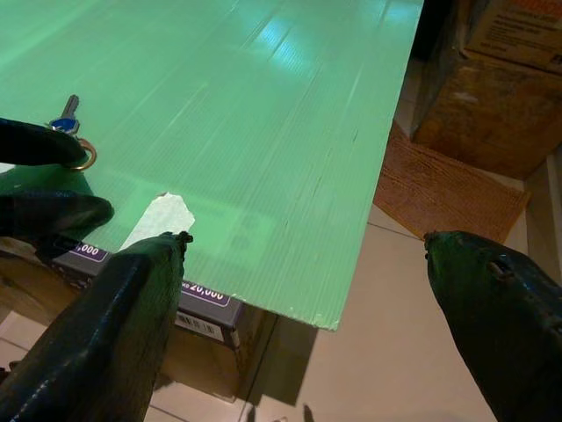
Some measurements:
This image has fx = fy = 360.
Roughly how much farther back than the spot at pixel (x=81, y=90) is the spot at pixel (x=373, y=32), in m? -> 0.092
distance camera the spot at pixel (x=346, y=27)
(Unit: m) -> 0.411
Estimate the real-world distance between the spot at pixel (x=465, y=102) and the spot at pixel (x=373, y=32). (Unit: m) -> 0.598
